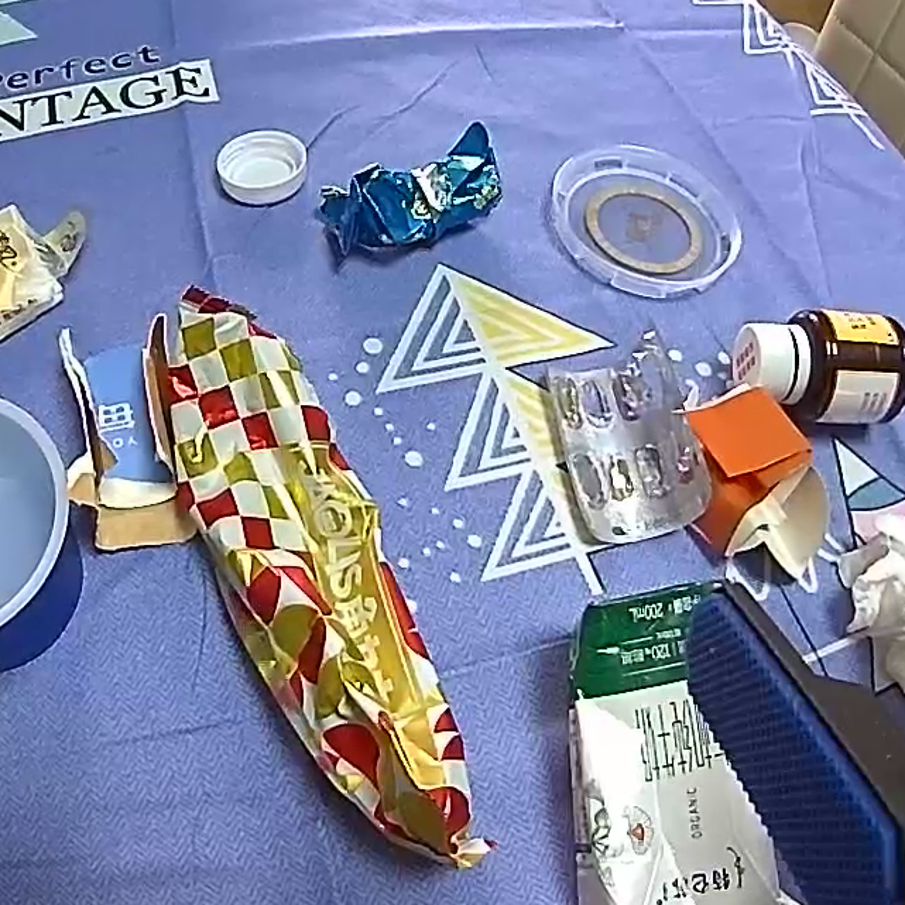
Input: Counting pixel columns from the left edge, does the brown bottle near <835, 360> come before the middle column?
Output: No
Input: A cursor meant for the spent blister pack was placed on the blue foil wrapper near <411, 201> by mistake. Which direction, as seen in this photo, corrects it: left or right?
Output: Right
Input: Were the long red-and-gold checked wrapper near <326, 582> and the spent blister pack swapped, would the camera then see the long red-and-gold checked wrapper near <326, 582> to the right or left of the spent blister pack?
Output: Right
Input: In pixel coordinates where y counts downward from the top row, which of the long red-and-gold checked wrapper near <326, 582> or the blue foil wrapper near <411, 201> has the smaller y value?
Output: The blue foil wrapper
